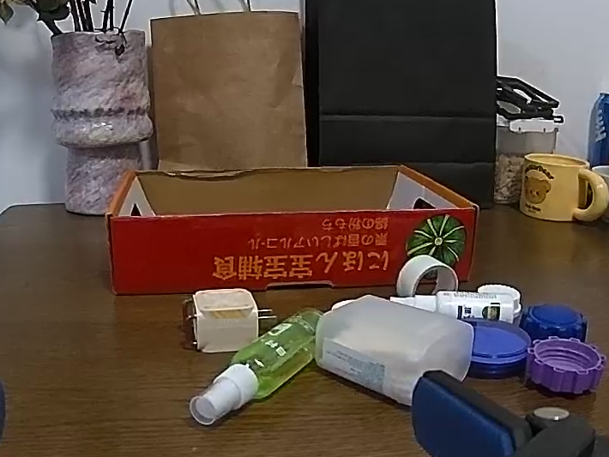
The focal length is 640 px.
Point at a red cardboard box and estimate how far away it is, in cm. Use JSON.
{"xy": [292, 248], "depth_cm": 54.2}
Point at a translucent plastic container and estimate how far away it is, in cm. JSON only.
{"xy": [390, 346], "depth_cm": 36.0}
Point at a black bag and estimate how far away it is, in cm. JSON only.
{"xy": [403, 76], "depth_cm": 80.2}
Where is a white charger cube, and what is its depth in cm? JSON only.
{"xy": [225, 318], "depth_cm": 43.4}
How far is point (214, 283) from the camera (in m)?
0.549
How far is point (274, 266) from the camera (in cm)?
54.6
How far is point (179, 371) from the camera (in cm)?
41.4
